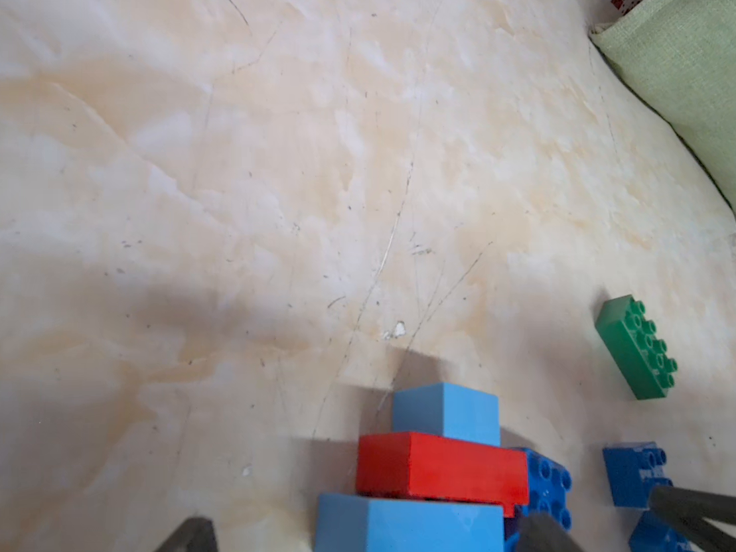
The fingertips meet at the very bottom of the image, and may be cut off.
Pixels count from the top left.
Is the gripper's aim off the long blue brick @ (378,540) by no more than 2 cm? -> No.
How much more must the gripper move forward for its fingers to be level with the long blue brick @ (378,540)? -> 2.7 cm.
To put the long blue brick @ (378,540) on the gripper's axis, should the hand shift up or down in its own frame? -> Down.
